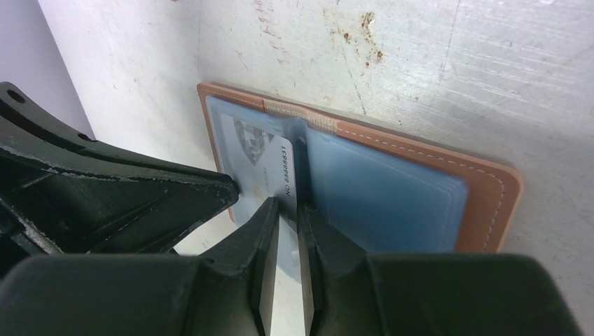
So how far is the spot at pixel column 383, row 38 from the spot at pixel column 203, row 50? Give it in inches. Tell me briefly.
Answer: Roughly 4.3 in in a straight line.
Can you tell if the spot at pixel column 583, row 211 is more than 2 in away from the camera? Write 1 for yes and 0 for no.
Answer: 1
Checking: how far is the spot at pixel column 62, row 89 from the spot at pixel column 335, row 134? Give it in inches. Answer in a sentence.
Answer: It's about 23.0 in.
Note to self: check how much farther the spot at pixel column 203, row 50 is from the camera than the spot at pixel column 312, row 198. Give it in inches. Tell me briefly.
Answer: Around 1.1 in, I think.
